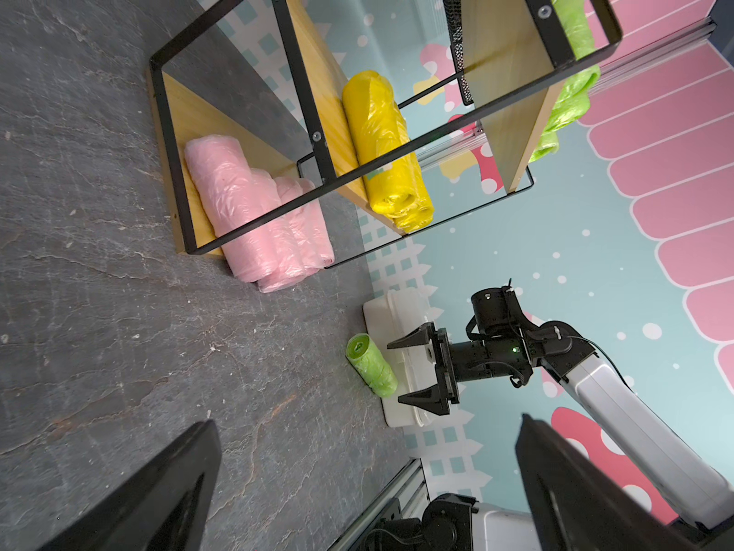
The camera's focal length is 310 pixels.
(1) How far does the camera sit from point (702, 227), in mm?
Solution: Approx. 655 mm.
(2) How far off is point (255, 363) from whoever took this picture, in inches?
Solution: Approx. 13.6 in.
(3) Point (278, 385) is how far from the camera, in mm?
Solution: Approx. 368 mm.
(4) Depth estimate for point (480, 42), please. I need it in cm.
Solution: Approx. 33.1 cm.
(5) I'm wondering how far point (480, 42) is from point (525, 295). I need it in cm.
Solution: Approx. 57.2 cm.
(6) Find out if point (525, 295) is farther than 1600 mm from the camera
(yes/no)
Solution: No.
